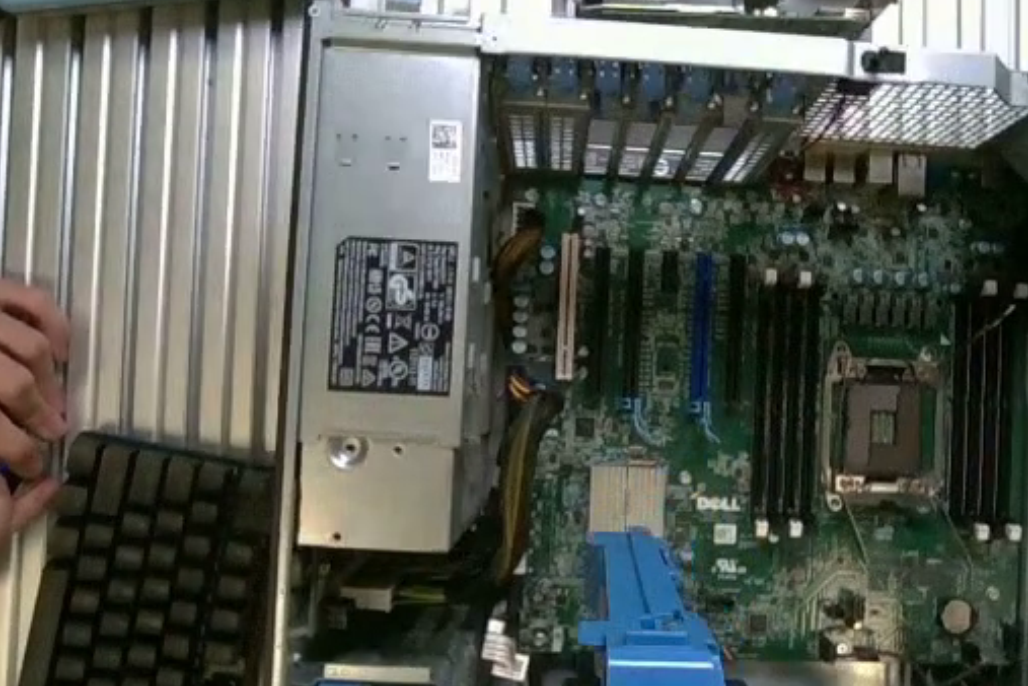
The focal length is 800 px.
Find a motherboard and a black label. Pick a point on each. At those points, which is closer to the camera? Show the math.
Motherboard: at (785, 364), depth ≈ 49.0 cm
Black label: at (394, 285), depth ≈ 33.4 cm
Compare the depths: 33.4 < 49.0
Answer: black label
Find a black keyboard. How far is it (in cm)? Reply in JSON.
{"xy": [144, 624], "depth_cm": 45.5}
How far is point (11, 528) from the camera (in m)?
0.469
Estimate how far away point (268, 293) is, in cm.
50.0
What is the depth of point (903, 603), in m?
0.492
